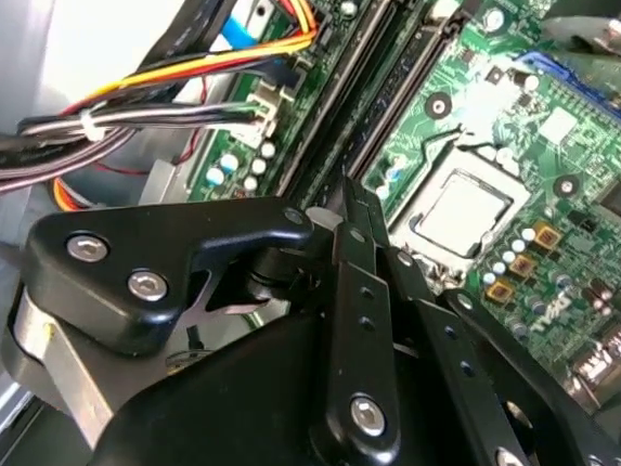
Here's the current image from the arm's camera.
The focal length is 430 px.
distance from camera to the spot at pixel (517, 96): 18.4 cm
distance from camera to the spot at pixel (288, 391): 7.1 cm
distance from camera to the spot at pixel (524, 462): 6.8 cm
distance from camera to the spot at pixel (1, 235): 17.5 cm
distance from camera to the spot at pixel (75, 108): 14.1 cm
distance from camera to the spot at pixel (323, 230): 12.5 cm
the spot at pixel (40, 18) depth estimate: 19.5 cm
